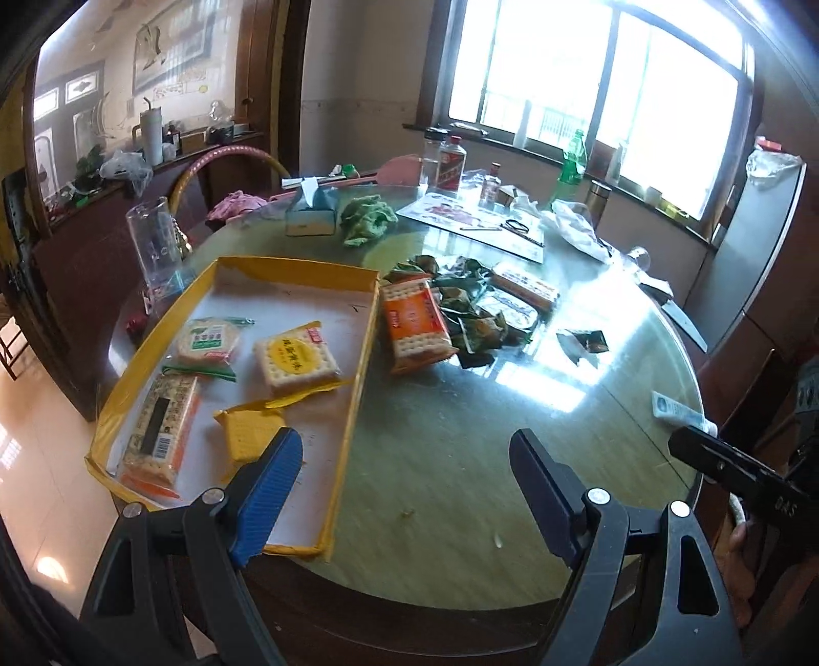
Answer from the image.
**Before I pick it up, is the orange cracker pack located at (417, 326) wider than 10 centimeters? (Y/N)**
N

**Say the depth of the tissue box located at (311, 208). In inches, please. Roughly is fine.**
Roughly 19 inches.

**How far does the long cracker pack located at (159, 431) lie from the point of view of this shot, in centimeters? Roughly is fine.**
Estimated at 20 centimeters.

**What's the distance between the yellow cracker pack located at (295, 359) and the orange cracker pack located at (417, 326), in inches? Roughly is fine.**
I get 5 inches.

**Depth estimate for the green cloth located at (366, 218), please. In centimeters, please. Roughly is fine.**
That's 50 centimeters.

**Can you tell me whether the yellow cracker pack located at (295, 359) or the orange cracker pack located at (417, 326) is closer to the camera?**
That would be the yellow cracker pack.

